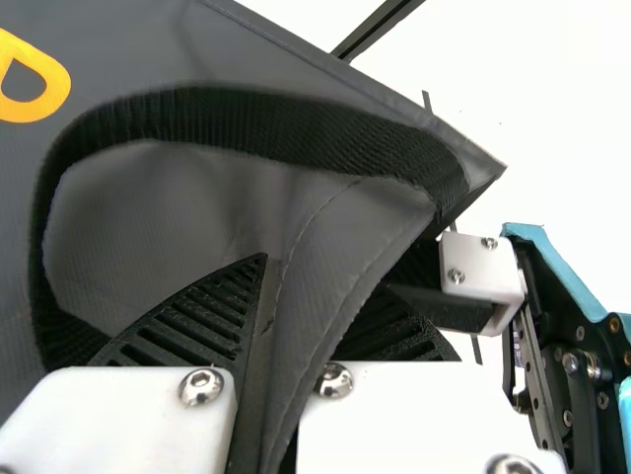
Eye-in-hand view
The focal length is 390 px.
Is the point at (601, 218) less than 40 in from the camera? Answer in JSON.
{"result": true}
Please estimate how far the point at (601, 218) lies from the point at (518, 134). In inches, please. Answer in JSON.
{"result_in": 8.8}
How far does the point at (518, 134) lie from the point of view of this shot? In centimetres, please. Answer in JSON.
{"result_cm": 77.2}
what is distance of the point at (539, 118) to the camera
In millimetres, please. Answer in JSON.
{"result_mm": 744}
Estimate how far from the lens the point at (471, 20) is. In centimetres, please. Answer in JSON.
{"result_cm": 47.0}
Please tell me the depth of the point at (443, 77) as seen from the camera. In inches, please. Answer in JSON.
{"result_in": 22.5}
